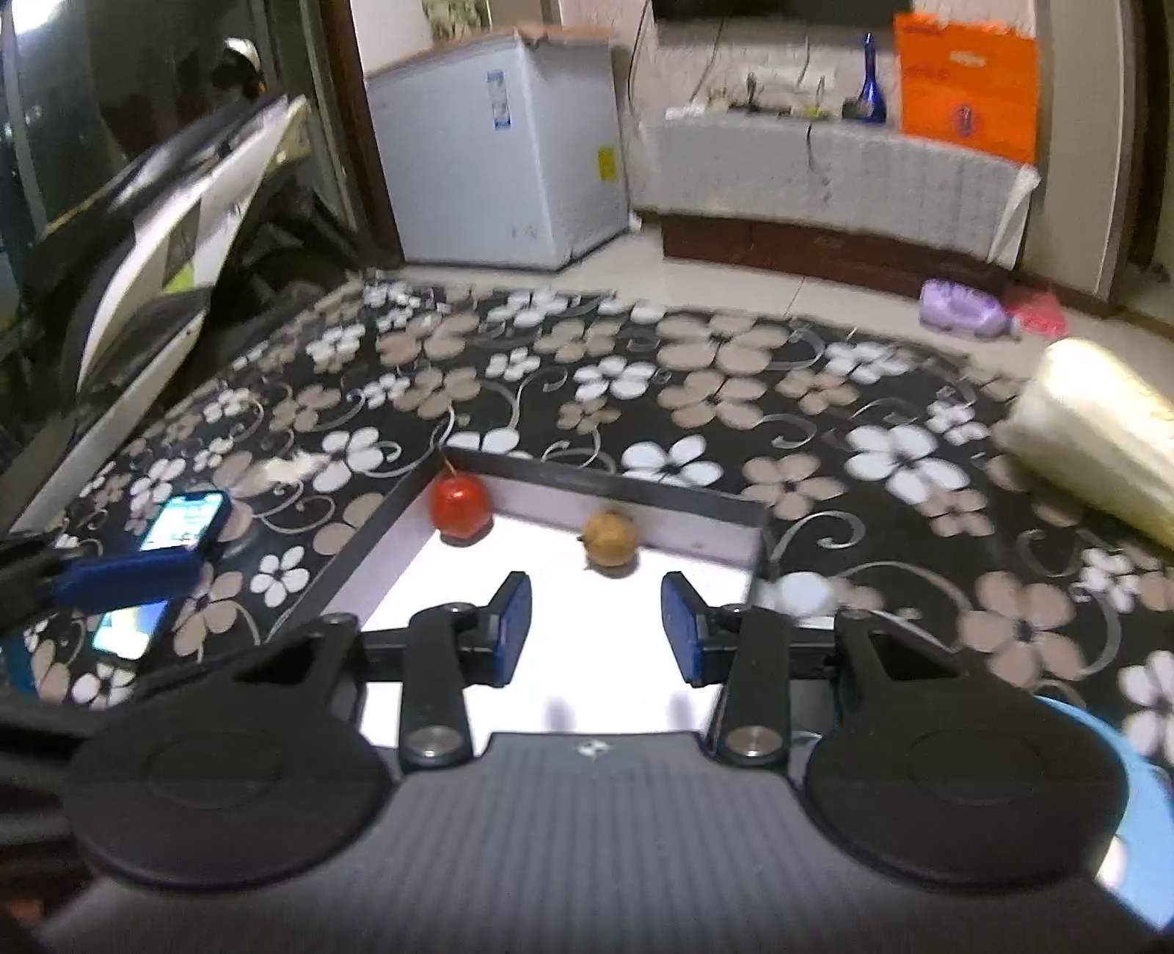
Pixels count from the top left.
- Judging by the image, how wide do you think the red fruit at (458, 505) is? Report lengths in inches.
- about 1.2 inches
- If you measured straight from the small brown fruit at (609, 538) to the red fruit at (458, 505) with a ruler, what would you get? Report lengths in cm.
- about 8.1 centimetres
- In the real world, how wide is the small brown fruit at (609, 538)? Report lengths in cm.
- about 2.6 centimetres
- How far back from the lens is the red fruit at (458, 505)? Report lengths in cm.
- about 27.1 centimetres
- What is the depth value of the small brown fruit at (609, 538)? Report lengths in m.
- about 0.246 metres
